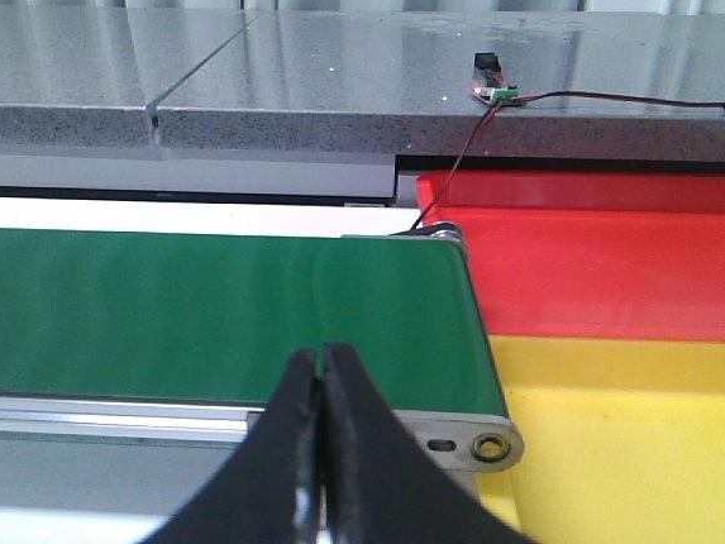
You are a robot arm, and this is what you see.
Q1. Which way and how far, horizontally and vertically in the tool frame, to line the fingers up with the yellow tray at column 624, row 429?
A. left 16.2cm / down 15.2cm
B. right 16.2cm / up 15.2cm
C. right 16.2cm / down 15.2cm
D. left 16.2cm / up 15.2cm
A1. C

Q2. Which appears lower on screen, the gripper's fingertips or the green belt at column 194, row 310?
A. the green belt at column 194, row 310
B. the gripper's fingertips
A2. B

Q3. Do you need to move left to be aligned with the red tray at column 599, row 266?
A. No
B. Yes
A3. A

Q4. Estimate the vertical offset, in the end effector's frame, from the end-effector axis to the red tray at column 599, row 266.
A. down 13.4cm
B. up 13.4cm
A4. A

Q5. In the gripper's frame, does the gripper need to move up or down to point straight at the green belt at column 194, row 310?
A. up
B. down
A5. B

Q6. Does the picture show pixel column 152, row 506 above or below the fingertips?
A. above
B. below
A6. B

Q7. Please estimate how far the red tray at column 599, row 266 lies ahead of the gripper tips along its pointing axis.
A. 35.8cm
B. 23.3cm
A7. A

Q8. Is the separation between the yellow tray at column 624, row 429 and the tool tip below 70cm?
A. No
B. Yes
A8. B

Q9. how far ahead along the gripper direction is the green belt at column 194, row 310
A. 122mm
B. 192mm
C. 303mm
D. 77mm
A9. B

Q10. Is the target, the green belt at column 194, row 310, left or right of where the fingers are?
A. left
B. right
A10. A

